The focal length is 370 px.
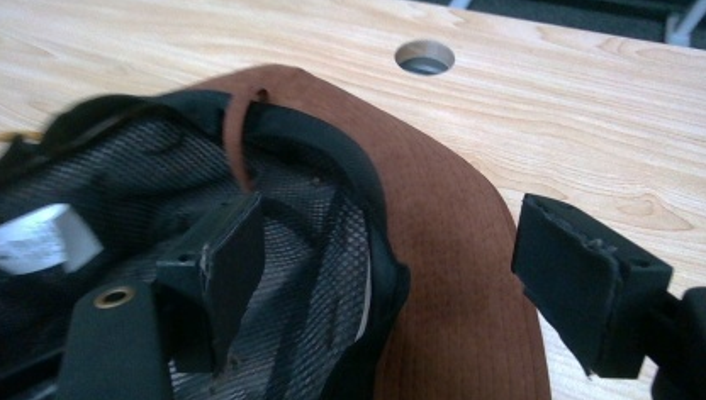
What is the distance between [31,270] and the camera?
0.552 feet

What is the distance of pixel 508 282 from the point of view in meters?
0.182

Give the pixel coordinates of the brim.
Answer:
(452,251)

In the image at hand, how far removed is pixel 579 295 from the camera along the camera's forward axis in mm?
75

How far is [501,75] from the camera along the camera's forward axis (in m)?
0.294

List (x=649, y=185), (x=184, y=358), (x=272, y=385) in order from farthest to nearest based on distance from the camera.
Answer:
(x=649, y=185)
(x=272, y=385)
(x=184, y=358)

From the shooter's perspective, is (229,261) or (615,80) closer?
(229,261)

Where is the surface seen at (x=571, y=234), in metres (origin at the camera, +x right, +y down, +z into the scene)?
(0.046, 0.007, 0.077)

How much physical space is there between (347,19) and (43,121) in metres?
0.270

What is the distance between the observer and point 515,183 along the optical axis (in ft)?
0.766

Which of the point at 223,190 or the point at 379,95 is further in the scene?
the point at 379,95

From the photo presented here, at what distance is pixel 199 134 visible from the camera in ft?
0.614

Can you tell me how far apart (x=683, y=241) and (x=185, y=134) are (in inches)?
10.87

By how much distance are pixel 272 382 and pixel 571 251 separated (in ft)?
0.438

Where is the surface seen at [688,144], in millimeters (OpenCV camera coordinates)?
(224, -37, 245)

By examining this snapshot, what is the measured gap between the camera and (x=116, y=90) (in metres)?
0.305

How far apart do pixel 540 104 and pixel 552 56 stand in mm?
63

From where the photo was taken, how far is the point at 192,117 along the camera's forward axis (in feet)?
0.594
